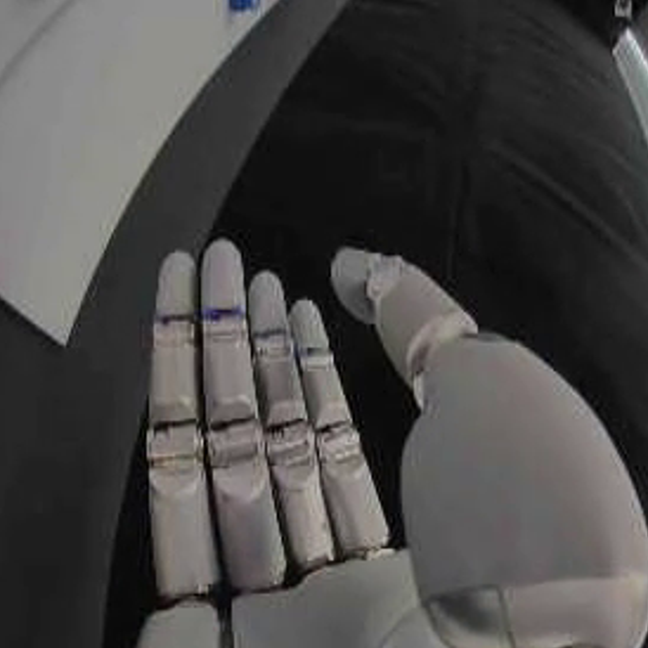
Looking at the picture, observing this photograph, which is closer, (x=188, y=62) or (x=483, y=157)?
(x=188, y=62)

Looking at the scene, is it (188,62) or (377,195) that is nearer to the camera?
(188,62)

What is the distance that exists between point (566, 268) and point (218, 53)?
3.241ft

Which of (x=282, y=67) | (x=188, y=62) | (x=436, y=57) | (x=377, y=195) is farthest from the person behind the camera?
(x=436, y=57)

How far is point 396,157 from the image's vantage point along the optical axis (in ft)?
2.399

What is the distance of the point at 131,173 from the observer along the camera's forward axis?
187mm

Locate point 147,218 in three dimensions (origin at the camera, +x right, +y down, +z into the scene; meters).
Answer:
(-0.136, -0.066, 0.226)

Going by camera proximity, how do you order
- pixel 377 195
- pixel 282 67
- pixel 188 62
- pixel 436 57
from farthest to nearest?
pixel 436 57
pixel 377 195
pixel 282 67
pixel 188 62

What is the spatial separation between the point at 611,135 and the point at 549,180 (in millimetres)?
865

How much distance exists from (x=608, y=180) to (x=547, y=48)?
806mm

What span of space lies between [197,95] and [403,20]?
3.752 ft

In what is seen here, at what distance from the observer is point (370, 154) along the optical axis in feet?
2.326

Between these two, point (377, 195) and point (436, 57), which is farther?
point (436, 57)

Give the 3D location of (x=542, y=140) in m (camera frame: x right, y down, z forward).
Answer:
(0.795, -0.596, 0.957)

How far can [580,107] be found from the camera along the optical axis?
1143 mm

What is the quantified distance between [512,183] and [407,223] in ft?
1.454

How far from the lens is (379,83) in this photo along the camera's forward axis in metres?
0.792

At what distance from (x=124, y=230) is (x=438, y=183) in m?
0.713

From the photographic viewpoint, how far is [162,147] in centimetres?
21.2

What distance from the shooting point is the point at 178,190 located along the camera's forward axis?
0.260m

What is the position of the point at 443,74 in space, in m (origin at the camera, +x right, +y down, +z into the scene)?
(0.366, -0.692, 0.917)

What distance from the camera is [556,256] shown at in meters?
0.784

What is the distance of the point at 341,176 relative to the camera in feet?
2.155
